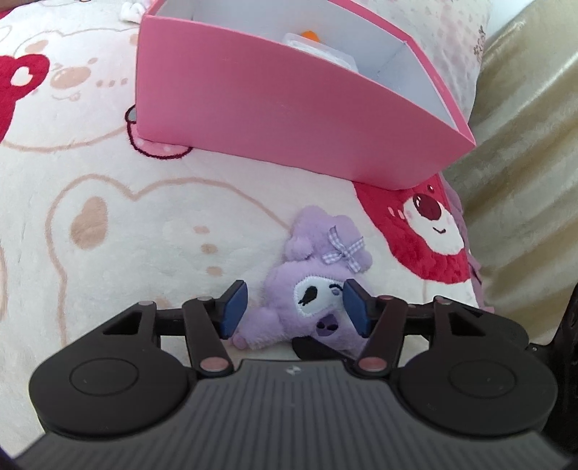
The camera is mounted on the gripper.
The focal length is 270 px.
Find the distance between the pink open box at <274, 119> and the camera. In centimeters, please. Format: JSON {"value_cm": 18.1}
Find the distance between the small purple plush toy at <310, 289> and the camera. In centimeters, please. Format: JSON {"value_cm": 14.0}
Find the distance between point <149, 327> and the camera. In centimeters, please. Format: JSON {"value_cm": 7.3}
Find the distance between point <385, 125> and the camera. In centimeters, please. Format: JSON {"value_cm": 18.9}
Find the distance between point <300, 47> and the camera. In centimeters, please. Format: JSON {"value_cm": 24.4}
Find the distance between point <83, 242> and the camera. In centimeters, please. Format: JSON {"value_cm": 13.2}
